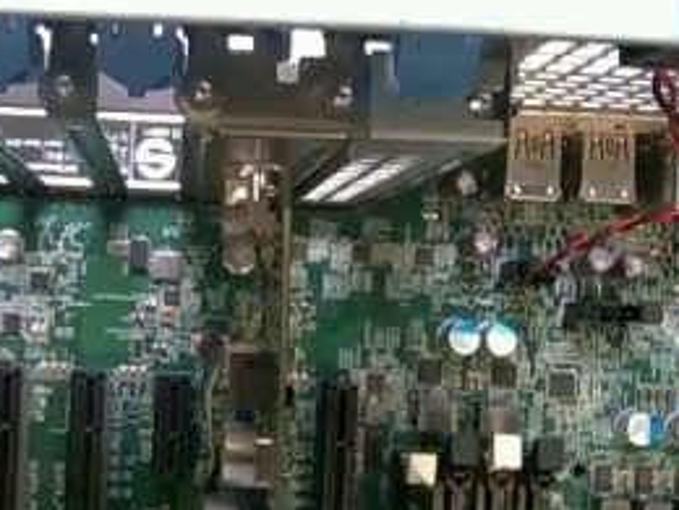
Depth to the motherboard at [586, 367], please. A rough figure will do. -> 27 cm
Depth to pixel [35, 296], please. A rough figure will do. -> 25 cm
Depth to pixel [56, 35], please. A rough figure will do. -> 15 cm
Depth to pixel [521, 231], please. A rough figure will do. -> 27 cm
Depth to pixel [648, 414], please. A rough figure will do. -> 27 cm
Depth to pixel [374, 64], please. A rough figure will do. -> 16 cm
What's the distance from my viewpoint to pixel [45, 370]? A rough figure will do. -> 25 cm
